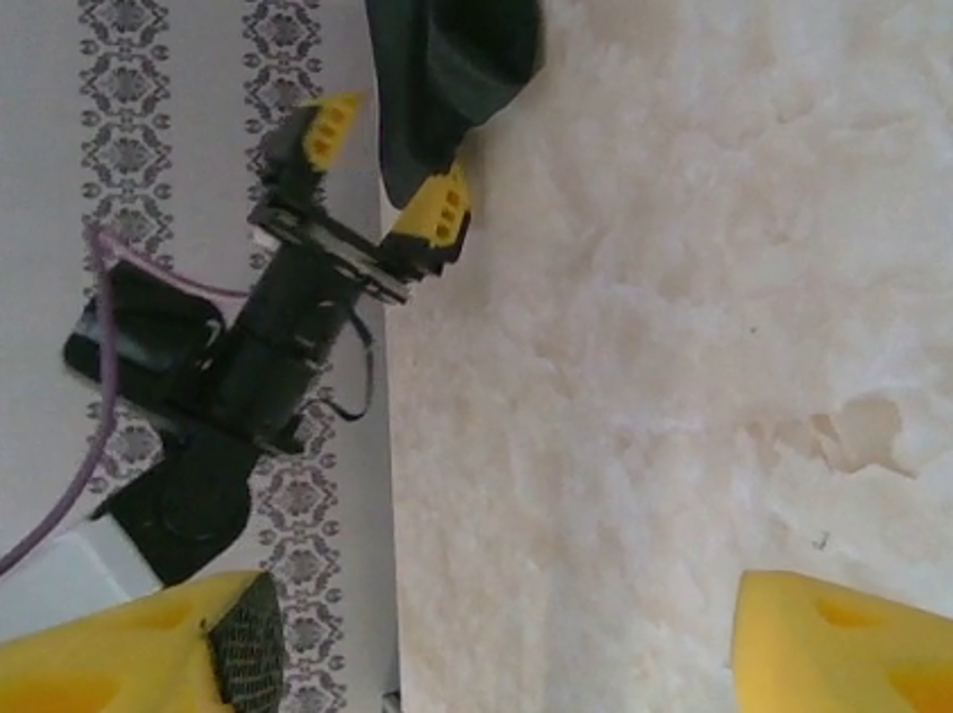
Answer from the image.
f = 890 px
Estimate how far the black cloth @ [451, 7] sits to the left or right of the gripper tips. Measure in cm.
2.6 cm to the left
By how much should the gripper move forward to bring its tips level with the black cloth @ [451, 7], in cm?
44.3 cm
